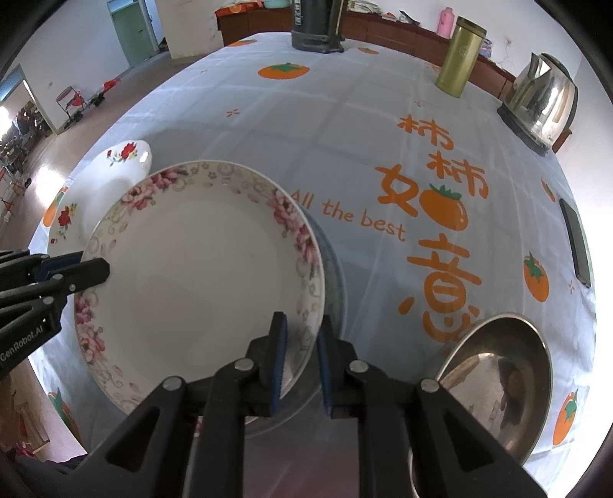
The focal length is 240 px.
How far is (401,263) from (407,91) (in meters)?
0.329

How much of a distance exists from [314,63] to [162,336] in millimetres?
483

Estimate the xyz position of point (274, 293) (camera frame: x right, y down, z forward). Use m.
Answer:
(-0.015, 0.019, 0.142)

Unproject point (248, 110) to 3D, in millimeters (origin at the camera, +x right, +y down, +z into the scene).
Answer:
(-67, -199, 256)

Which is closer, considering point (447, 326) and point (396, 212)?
point (447, 326)

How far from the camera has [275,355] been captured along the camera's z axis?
0.083 metres

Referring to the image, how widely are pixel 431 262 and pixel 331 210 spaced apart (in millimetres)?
94

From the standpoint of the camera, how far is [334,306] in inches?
5.22

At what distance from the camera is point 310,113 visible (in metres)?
0.248

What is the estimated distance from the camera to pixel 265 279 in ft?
0.478

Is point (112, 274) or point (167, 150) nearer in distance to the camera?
point (112, 274)

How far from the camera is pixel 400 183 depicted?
0.203m

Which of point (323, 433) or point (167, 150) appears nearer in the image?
point (323, 433)

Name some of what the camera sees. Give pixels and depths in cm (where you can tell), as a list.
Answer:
- steel bowl (502,387)
- bluish dish (333,276): 13.9 cm

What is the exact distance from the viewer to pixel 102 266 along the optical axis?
127 mm

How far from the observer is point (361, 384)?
68 millimetres

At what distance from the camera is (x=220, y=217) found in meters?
0.158

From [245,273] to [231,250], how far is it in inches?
0.76
